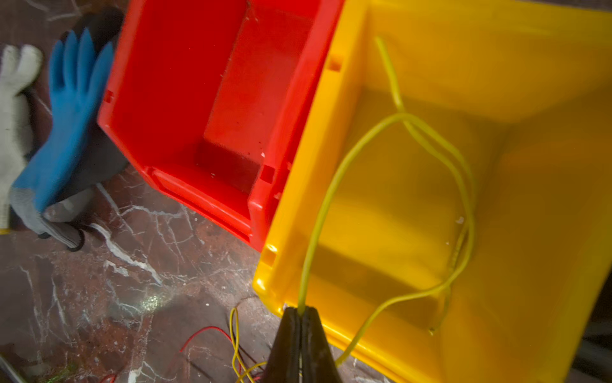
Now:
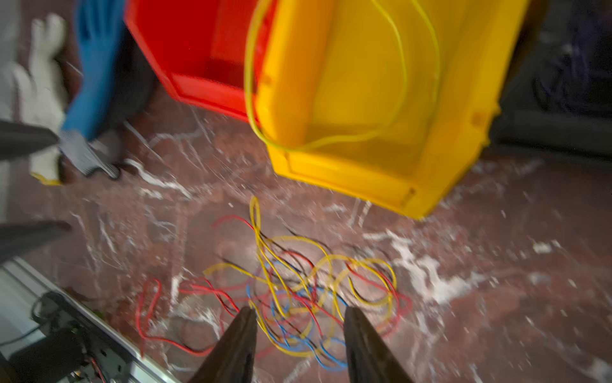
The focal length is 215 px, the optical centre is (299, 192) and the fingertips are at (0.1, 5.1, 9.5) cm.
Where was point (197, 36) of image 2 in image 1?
[189, 120]
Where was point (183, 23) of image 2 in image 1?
[172, 112]
